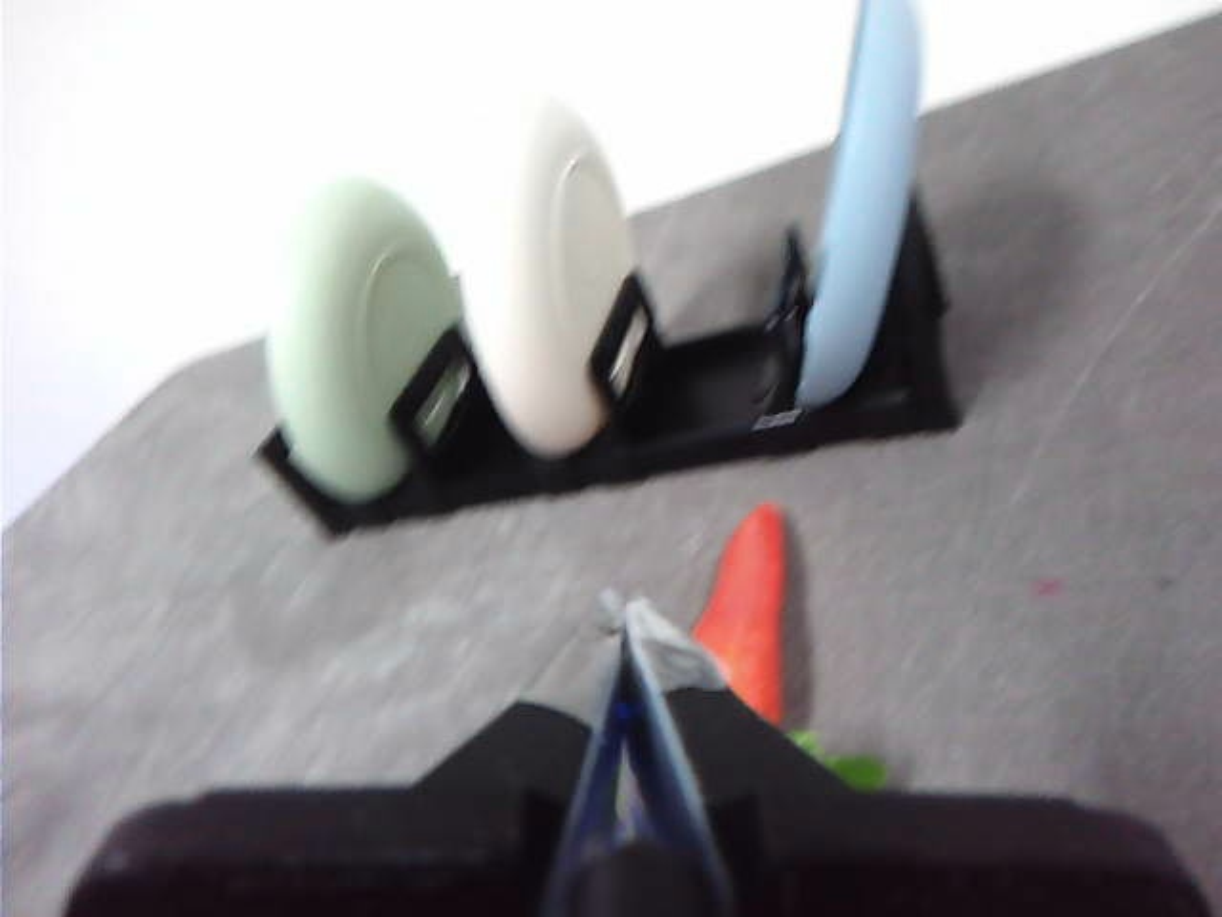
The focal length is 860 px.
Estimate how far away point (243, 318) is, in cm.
100.6
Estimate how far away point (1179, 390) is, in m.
0.37
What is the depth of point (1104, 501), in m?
0.34
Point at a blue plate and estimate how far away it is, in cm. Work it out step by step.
Location: (863, 191)
Edges: (826, 200), (907, 213)
Span in the image = sqrt((907 - 826)^2 + (213 - 200)^2) = 82 px
Actual span ≈ 3.1 cm
Depth = focal length * actual span / span in the image = 860 * 3.1 / 82 = 32.5 cm
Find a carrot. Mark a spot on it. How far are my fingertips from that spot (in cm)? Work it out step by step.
Where the fingertips would meet: at (625, 622), depth ≈ 13.4 cm
Carrot: at (749, 612), depth ≈ 34.5 cm
Ahead = object depth - fingertip depth = 34.5 - 13.4 = 21.1 cm
Right of the fingertips ≈ 5.0 cm
Down from the fingertips ≈ 3.7 cm
Straight-line distance = sqrt(ahead^2 + right^2 + down^2) = sqrt(21.1^2 + 5.0^2 + 3.7^2) = 22.0 cm
